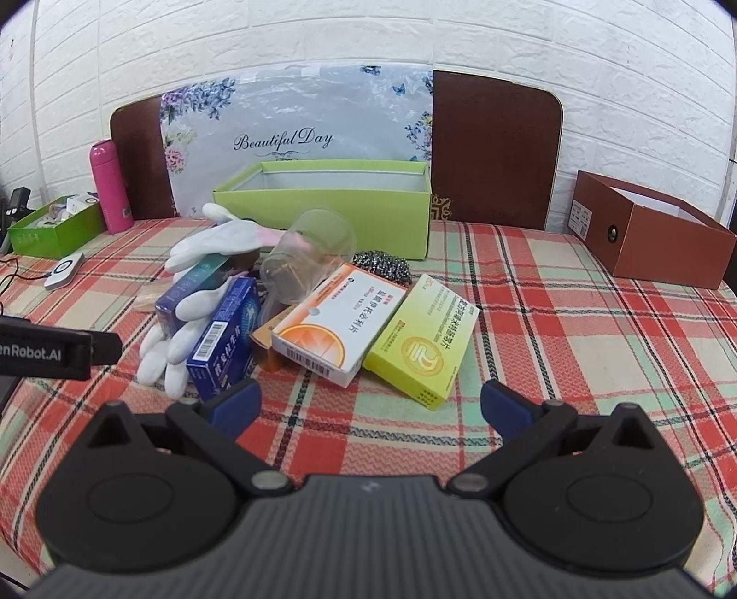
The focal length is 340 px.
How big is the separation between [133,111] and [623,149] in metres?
0.94

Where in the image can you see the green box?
[323,207]

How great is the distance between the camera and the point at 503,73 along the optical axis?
0.43 meters

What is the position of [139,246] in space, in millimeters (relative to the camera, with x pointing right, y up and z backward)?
(-388, 87, -482)

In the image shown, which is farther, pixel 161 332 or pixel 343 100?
pixel 343 100

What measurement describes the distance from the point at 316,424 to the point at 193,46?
64.5 cm

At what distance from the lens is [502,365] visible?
0.28m

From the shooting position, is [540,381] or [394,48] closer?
[540,381]

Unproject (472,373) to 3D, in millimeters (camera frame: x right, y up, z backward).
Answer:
(88, -64, -276)

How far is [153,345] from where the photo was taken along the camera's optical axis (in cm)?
26.9

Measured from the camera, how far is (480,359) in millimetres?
290

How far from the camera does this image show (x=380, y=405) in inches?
9.82

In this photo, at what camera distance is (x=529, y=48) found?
392mm

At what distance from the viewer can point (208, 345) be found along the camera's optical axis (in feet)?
0.71

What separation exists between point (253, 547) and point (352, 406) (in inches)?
8.49

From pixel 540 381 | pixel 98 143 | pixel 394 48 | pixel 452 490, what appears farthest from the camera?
pixel 98 143

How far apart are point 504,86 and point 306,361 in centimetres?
48.1

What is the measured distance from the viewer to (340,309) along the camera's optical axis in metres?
0.28
